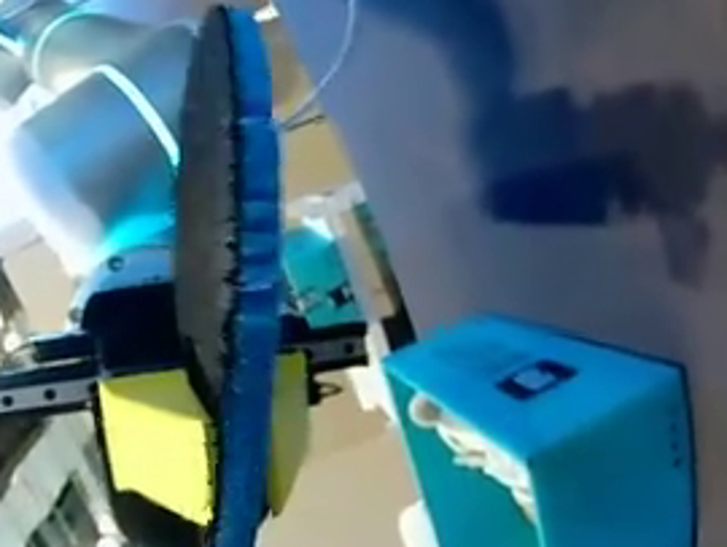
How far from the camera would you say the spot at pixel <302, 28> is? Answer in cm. Its depth is about 86.4 cm.
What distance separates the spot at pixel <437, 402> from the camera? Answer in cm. 47.2 cm.
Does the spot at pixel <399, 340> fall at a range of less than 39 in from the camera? No.
